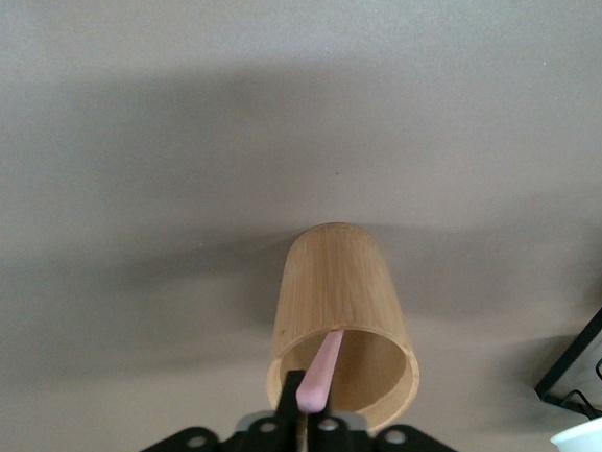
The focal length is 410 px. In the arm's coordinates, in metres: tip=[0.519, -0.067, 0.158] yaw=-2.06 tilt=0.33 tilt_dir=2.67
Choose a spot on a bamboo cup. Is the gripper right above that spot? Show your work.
Bamboo cup: at (337, 286)
Going straight down, the gripper lands at: (313, 313)
Offset right in the image ≈ 0.013 m
Offset up in the image ≈ 0.003 m
Image right, in the arm's axes = (cos(yaw), sin(yaw)) = (cos(-2.06), sin(-2.06)) = (-0.470, -0.883)
Image up, in the arm's axes = (-sin(yaw), cos(yaw)) = (0.883, -0.470)
Move = offset right × image right + offset up × image up = 0.013 × (-0.470, -0.883) + 0.003 × (0.883, -0.470) = (-0.003, -0.013) m
Goal = tip + move = (0.519, -0.067) + (-0.003, -0.013) = (0.516, -0.080) m
Length of the move = √((-0.003)² + (-0.013)²) = 0.013 m
Lined up (within 0.02 m)? 0.013 < 0.02, so yes
